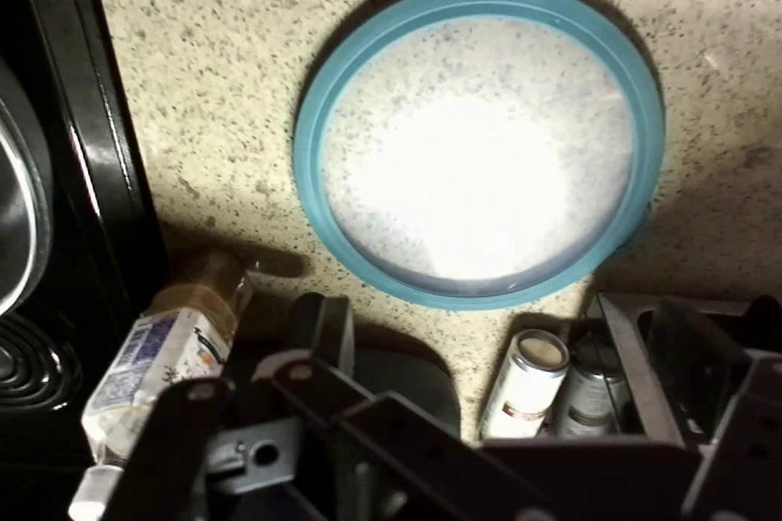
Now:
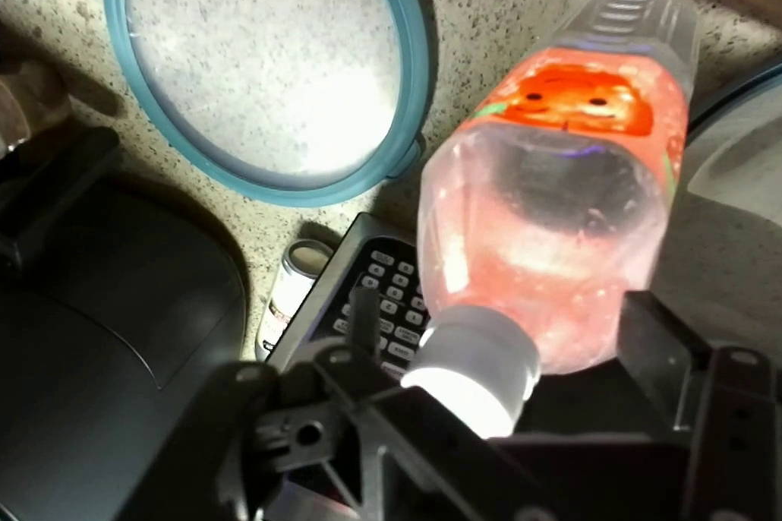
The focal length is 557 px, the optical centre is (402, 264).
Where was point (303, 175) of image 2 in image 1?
[515, 274]
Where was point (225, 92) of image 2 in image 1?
[424, 219]
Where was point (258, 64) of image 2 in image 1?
[462, 184]
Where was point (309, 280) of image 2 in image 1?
[548, 373]
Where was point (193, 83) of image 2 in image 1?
[390, 221]
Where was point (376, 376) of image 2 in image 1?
on the gripper
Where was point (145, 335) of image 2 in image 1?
hidden
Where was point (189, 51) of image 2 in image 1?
[383, 192]
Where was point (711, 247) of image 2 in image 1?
out of view
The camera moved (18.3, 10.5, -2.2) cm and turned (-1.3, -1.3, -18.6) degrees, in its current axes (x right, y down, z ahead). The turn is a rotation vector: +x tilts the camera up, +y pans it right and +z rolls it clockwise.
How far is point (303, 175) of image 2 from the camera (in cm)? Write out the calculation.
In image 1: (515, 274)
Lens distortion: small
Without the rotation = (515, 274) rotated by (1.3, 1.3, 18.6) degrees = (521, 299)
Shift in x = 521 - 303 = 218 px
Pixels from centre = 521 - 402 = 119 px
Depth = (focal length * move right - pixels from centre * move ahead) / shift = (557 * 18.3 - 119 * (-2.2)) / 218 = (10193.1 - (-261.8)) / 218 = 10454.9 / 218 = 48.0 cm
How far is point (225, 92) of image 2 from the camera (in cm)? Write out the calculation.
In image 1: (424, 219)
Lens distortion: small
Without the rotation = (424, 219) rotated by (1.3, 1.3, 18.6) degrees = (452, 218)
Shift in x = 452 - 225 = 227 px
Pixels from centre = 452 - 402 = 50 px
Depth = (focal length * move right - pixels from centre * move ahead) / shift = (557 * 18.3 - 50 * (-2.2)) / 227 = (10193.1 - (-110)) / 227 = 10303.1 / 227 = 45.4 cm
